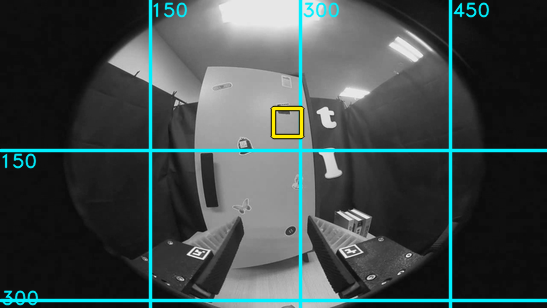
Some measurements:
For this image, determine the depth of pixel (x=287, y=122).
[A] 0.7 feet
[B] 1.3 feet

[B] 1.3 feet

